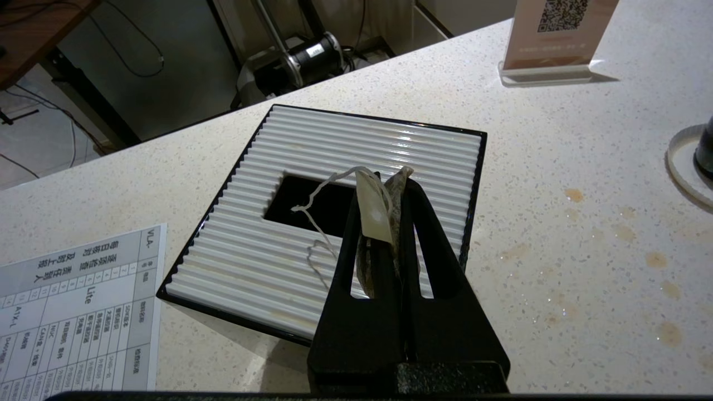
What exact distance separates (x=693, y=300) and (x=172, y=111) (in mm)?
1954

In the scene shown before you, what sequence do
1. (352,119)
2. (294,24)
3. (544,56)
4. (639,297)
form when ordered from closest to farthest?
1. (352,119)
2. (639,297)
3. (544,56)
4. (294,24)

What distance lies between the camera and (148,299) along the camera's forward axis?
1.073 ft

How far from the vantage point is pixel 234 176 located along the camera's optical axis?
201 millimetres

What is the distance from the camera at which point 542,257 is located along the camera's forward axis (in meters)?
0.310

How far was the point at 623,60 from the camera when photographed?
1.405ft

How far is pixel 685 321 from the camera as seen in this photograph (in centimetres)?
27.0

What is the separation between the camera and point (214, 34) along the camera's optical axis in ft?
5.288

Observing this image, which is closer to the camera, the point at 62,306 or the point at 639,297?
the point at 639,297

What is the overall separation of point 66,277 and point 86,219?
0.068 metres

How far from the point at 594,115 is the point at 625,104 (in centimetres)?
3.7

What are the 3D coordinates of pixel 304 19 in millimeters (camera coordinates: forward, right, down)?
(1408, -206, -731)

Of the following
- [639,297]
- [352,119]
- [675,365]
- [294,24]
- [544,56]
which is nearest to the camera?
[352,119]

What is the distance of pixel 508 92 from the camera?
16.72 inches

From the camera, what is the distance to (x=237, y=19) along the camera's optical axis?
5.218 ft

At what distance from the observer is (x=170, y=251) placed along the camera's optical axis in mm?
356

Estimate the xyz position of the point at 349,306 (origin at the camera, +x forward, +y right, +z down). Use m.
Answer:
(0.080, -0.002, 0.022)

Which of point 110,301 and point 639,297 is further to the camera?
point 110,301

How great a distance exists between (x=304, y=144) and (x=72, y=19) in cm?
89.8

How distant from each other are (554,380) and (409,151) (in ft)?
0.660

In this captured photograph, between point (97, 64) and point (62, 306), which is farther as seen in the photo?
point (97, 64)

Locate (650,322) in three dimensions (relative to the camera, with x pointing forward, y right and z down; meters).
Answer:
(0.272, 0.222, 0.088)

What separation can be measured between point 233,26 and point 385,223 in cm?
180.3
